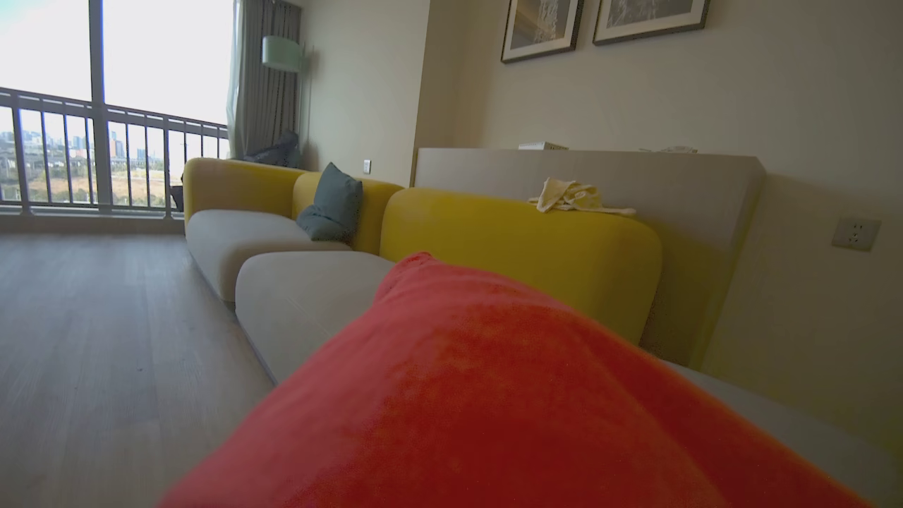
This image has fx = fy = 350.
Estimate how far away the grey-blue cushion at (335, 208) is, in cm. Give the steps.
True size: about 32.5 cm
Opposite edges: (317, 240), (353, 178)
Apparent size = sqrt((353 - 317)^2 + (240 - 178)^2) = 72 px
Depth = focal length * true size / apparent size = 350 * 32.5 / 72 = 158.0 cm
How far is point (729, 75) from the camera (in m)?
1.082
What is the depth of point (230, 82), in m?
2.825
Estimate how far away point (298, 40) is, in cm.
295.6
